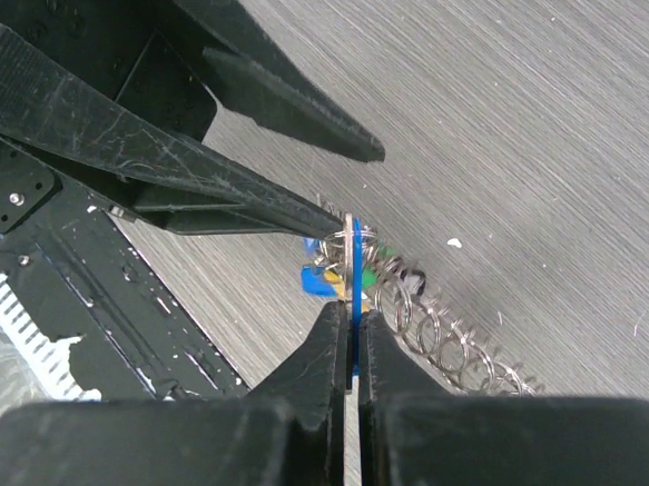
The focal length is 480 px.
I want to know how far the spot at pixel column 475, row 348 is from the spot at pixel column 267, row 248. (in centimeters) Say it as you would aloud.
Eighteen centimetres.

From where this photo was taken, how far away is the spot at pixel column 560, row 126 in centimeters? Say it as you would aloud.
Thirty-six centimetres.

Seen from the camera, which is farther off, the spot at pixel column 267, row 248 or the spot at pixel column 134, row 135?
The spot at pixel column 267, row 248.

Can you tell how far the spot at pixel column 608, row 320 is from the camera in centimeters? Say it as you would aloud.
Thirty-three centimetres.

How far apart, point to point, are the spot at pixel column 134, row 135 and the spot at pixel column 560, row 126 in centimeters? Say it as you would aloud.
Thirty-two centimetres.

